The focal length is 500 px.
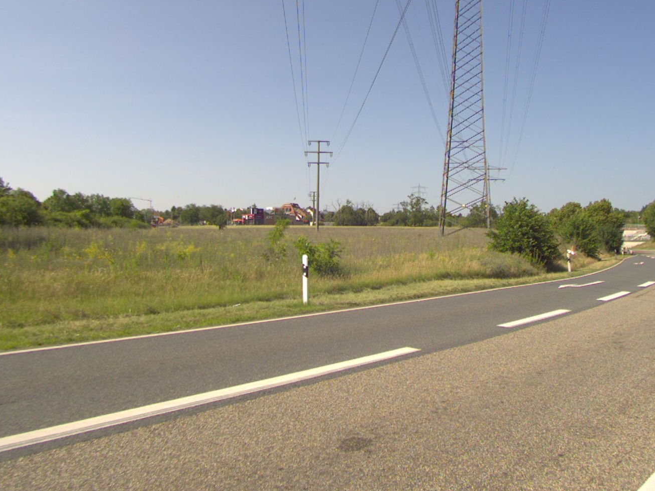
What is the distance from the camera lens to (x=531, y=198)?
3041 centimetres

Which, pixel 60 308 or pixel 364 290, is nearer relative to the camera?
pixel 60 308

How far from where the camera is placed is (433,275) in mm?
17742

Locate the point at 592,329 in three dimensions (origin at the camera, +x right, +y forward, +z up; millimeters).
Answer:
(4467, 8418, -1363)

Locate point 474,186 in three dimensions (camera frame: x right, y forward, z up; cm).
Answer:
(1866, 6299, 723)

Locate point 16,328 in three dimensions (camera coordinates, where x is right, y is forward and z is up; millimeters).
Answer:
(-5199, 8348, -1336)

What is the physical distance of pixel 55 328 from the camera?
833 centimetres

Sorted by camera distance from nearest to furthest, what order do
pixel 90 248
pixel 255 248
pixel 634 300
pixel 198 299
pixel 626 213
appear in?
pixel 198 299 < pixel 634 300 < pixel 90 248 < pixel 255 248 < pixel 626 213

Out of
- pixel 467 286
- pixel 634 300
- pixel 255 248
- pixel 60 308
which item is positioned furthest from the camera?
pixel 255 248

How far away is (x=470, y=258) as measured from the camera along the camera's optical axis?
21.8 metres

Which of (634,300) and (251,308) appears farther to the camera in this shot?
(634,300)

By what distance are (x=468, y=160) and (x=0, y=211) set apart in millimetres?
52715

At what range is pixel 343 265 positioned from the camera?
752 inches

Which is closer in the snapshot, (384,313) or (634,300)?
(384,313)

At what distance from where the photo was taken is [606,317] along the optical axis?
9747 mm

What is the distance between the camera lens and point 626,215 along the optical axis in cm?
7952

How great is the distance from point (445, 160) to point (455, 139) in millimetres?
2864

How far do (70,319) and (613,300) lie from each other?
498 inches

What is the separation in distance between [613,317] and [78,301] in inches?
439

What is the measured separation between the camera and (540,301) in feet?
40.3

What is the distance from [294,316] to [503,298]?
242 inches

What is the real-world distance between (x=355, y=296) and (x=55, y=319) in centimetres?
697

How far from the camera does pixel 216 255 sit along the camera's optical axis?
24.3 m
